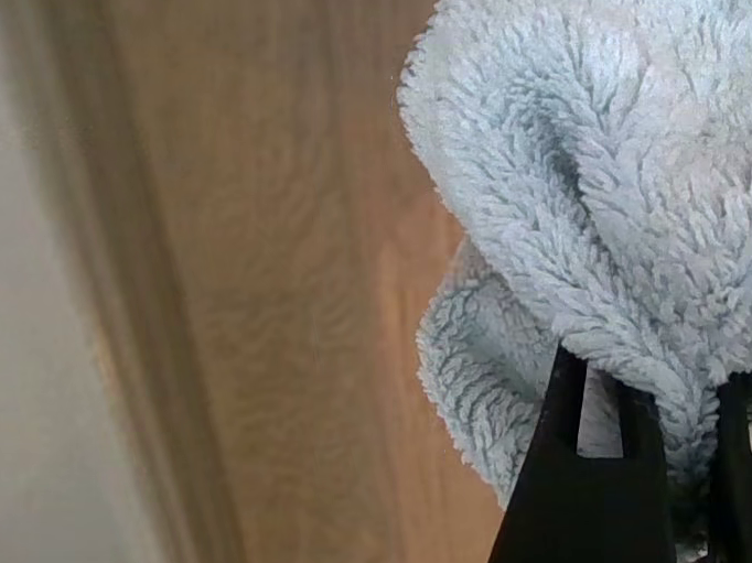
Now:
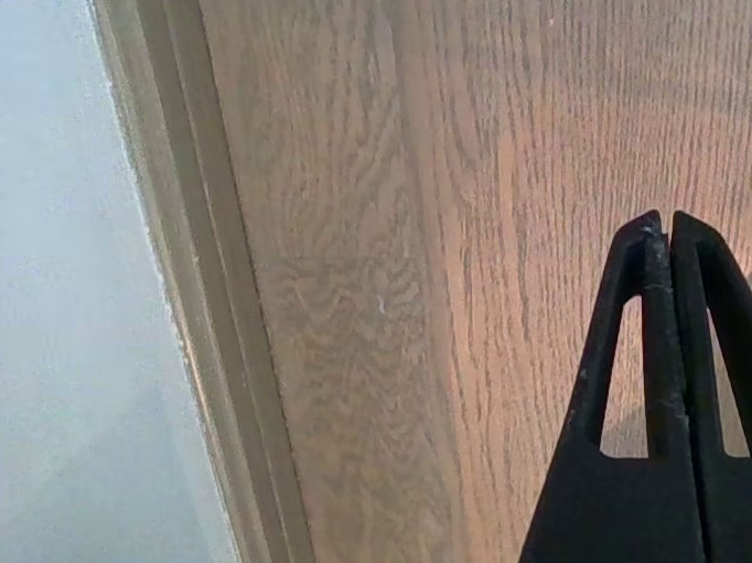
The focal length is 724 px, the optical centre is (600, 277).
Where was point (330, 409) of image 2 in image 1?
[263, 433]
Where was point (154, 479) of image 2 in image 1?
[81, 524]
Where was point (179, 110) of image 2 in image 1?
[98, 151]
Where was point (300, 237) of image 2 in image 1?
[230, 269]
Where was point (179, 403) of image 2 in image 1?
[105, 444]
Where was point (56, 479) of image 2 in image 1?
out of view
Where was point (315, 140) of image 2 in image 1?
[245, 175]
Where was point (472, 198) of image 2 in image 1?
[408, 233]
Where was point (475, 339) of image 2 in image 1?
[411, 367]
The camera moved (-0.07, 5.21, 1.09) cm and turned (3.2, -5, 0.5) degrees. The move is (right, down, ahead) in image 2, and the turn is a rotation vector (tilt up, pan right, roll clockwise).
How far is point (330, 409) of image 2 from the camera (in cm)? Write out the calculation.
Same point in image 1: (263, 433)
Lens distortion: small
Without the rotation = (263, 433) rotated by (-3.2, 5, -0.5) degrees = (335, 472)
Parallax in y = 472 - 409 = 63 px
Pixels from centre = 472 - 277 = 195 px
Depth = (focal length * move down - pixels from centre * move ahead) / parallax = (724 * 5.21 - 195 * 1.09) / 63 = (3772.04 - 212.55) / 63 = 3559.49 / 63 = 56.5 cm
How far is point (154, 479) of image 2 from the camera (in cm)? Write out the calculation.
Same point in image 1: (81, 524)
Lens distortion: small
Without the rotation = (81, 524) rotated by (-3.2, 5, -0.5) degrees = (164, 559)
Parallax in y = 559 - 479 = 80 px
Pixels from centre = 559 - 277 = 282 px
Depth = (focal length * move down - pixels from centre * move ahead) / parallax = (724 * 5.21 - 282 * 1.09) / 80 = (3772.04 - 307.38) / 80 = 3464.66 / 80 = 43.3 cm
